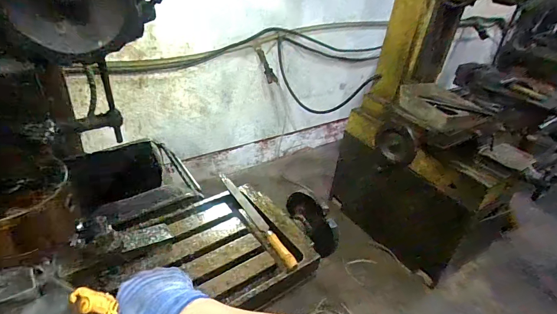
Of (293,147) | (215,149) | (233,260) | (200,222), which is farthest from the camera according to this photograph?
(293,147)

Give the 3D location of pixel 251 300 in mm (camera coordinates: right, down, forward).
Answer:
(-42, 224, 542)

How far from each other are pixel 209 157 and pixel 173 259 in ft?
4.99

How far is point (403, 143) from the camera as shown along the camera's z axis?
115.7 centimetres

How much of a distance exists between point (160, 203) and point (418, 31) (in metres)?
1.29

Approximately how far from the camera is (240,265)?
0.58 metres

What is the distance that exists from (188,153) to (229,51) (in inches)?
23.96

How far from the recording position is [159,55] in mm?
1589

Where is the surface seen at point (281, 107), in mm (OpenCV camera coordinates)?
(17, -312, 2167)

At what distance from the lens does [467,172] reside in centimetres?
147.5

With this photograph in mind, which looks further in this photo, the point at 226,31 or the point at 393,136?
the point at 226,31

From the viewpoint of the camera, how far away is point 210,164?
2088 millimetres

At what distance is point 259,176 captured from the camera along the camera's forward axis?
7.630 ft

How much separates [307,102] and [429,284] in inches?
50.81

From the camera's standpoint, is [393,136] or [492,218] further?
[492,218]

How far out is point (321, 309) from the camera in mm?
1349

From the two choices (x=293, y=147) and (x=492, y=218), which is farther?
(x=293, y=147)

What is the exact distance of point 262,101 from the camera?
6.834 feet

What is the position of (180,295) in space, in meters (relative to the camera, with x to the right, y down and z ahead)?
(-0.113, 0.161, 0.402)

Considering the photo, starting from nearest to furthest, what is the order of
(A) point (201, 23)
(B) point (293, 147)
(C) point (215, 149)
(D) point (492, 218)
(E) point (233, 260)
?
(E) point (233, 260), (D) point (492, 218), (A) point (201, 23), (C) point (215, 149), (B) point (293, 147)

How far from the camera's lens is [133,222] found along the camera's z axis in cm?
62.9

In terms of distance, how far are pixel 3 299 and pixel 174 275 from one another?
0.23 meters

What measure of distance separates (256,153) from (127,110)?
880 millimetres
